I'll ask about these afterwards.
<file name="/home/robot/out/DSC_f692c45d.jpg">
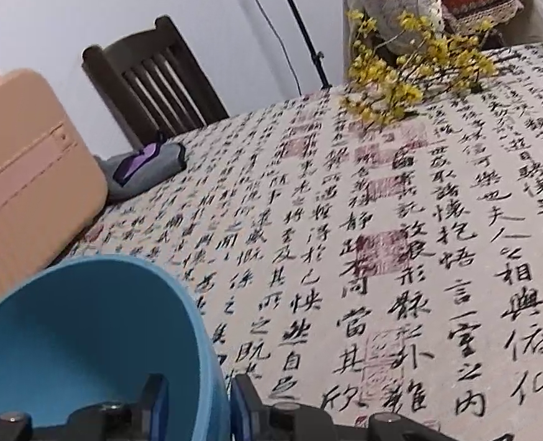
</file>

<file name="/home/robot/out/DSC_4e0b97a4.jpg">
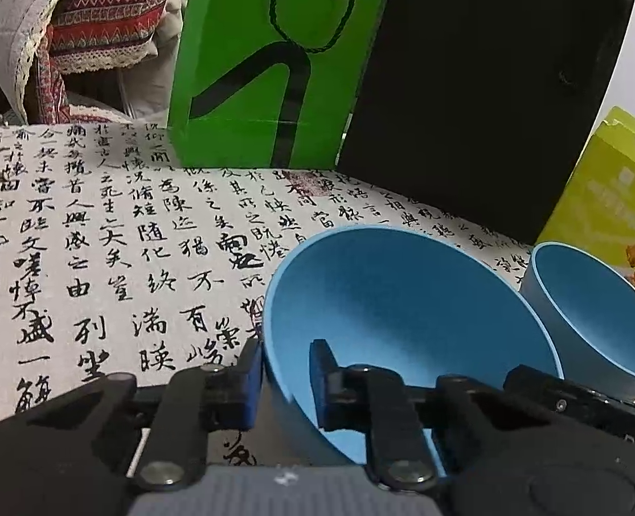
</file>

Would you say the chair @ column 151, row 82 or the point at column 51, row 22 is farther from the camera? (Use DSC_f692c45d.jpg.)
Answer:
The chair @ column 151, row 82, I'd say.
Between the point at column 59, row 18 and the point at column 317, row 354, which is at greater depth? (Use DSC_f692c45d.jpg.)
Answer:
The point at column 59, row 18 is further away.
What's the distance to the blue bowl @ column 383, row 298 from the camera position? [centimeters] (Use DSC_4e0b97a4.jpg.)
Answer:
Its depth is about 24.6 cm.
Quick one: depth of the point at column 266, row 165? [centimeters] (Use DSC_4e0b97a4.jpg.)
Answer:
That's 44.0 cm.
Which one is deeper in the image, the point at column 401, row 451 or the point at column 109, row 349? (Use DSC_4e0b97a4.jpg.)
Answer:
The point at column 109, row 349 is further.
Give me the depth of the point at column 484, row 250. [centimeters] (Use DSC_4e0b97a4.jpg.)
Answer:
Its depth is about 43.4 cm.
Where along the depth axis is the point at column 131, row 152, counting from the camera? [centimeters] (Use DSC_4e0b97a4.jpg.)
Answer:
I'd estimate 39.6 cm.
